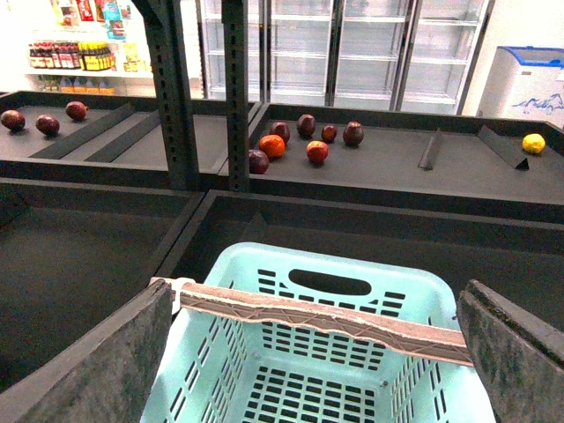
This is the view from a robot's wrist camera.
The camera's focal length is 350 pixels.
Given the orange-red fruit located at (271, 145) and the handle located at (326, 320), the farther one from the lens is the orange-red fruit.
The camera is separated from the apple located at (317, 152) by 1.19 metres.
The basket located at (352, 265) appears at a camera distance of 0.44 metres.
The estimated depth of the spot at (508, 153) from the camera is 1.27 metres.
